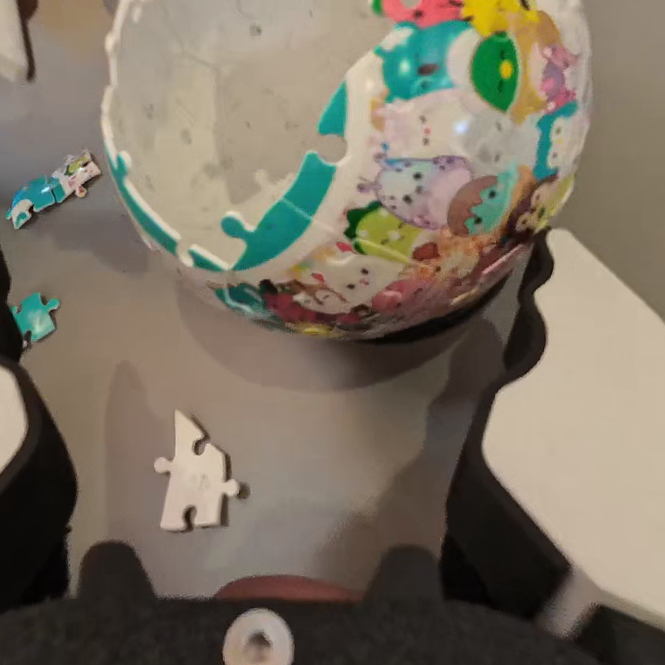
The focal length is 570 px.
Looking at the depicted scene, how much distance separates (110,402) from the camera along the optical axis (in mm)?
233

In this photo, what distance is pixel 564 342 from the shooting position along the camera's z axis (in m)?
0.093

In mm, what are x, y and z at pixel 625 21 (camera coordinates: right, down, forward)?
(110, -121, 218)

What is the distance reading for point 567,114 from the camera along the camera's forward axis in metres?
0.117

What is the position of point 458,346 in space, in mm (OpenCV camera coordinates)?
(39, 2, 196)

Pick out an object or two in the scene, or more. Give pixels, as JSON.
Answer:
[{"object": "dark ring stand", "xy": [417, 331]}]

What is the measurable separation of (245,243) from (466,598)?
11.7cm

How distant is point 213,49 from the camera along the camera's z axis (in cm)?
11.4

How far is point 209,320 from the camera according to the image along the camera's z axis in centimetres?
23.2

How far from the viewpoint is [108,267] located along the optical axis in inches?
10.29

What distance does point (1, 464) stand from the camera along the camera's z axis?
0.066 meters

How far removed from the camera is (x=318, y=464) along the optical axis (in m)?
0.197
